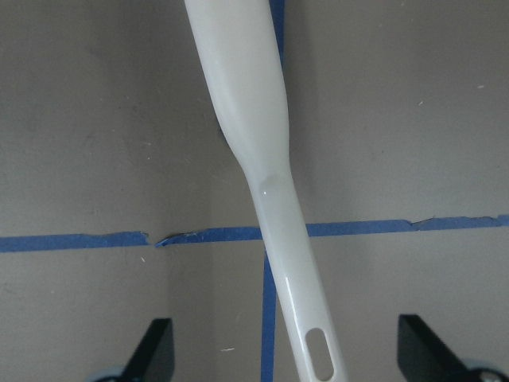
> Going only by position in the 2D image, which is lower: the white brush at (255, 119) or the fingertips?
The fingertips
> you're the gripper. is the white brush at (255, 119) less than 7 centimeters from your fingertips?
No
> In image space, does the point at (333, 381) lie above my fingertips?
No
